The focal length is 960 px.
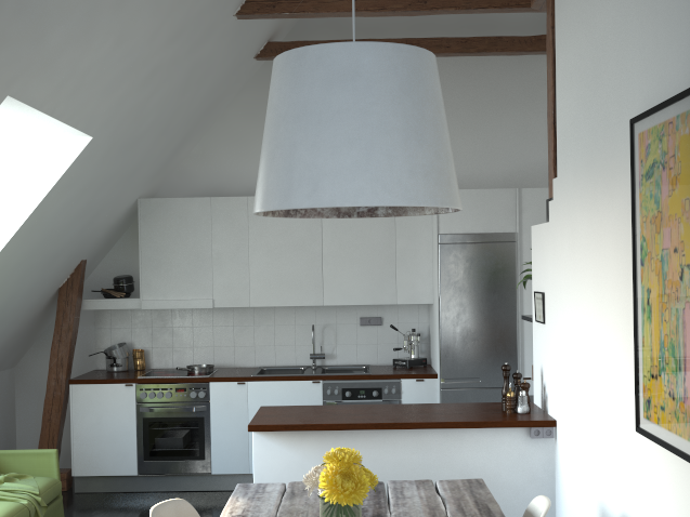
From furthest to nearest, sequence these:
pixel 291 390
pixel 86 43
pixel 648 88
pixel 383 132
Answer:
pixel 291 390 > pixel 86 43 > pixel 648 88 > pixel 383 132

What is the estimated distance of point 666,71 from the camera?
10.9 feet

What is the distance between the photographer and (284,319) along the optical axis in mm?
8294

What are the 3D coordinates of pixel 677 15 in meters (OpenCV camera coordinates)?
(1.10, -0.80, 3.20)

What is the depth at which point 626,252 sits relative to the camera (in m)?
3.82

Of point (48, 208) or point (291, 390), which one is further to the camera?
point (291, 390)

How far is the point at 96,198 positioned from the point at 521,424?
345 cm

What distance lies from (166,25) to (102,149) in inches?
40.4

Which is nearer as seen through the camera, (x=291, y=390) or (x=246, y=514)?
(x=246, y=514)

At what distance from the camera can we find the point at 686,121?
3.04 meters

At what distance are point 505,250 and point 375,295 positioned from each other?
1115 mm

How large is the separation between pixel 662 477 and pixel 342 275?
182 inches

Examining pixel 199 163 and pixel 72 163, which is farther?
pixel 199 163

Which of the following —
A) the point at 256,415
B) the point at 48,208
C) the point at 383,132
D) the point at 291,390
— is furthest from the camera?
the point at 291,390

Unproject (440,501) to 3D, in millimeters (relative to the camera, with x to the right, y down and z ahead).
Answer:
(398, 1014, 3979)

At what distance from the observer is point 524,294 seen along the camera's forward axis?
24.7 ft

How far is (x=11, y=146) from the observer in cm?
585

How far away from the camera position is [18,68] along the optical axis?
4319 millimetres

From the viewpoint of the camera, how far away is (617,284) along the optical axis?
3955 mm

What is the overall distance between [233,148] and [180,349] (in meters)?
1.80

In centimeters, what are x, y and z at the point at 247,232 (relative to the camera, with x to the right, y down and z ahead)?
(-80, -22, 784)

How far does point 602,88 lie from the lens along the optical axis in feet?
13.7

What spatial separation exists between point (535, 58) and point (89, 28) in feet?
15.3
